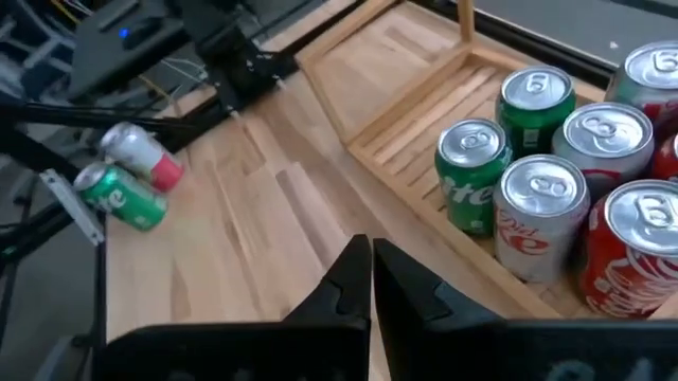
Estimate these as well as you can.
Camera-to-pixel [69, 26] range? 2.30 meters
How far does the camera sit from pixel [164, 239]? 0.55 meters
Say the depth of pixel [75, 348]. 1.57 meters
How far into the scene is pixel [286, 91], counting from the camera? 0.66 meters
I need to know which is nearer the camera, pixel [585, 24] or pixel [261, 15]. Pixel [585, 24]
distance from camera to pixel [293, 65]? 0.69 meters
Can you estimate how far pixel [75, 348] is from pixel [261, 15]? 2.59 meters
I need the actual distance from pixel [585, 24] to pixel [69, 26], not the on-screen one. 3.09 meters
